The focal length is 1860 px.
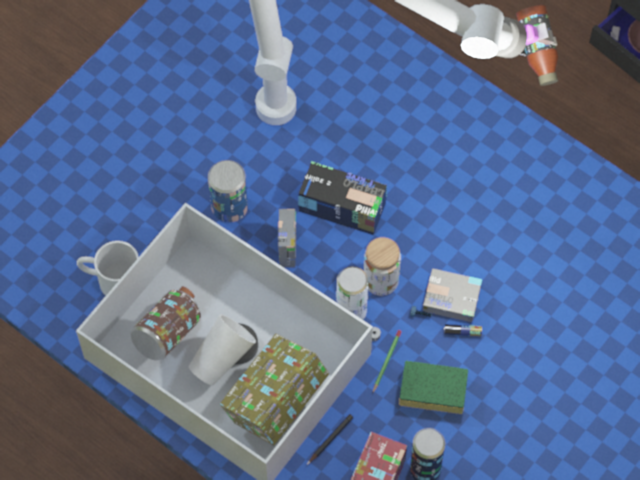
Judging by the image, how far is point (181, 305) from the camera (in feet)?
10.346

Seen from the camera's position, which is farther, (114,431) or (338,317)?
(114,431)

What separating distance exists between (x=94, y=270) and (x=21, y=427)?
768 millimetres

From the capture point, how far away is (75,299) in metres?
3.289

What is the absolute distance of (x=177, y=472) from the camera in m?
3.888

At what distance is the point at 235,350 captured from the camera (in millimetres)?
3153

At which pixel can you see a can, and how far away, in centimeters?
(165, 325), 312.4 centimeters

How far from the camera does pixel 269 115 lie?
3.415m

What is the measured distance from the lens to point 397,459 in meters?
3.078

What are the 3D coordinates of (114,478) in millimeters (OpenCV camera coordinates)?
(-430, 499, 3882)

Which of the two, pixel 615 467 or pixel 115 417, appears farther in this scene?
pixel 115 417

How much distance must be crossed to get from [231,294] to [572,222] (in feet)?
2.065

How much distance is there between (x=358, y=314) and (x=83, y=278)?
49.8cm

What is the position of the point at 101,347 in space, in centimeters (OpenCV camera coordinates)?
(-36.7, 18.1, 311.8)

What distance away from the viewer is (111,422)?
393.7 cm

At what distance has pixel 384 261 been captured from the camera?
3190 millimetres

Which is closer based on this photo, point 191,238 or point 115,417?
point 191,238

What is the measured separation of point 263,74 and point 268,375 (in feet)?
1.813
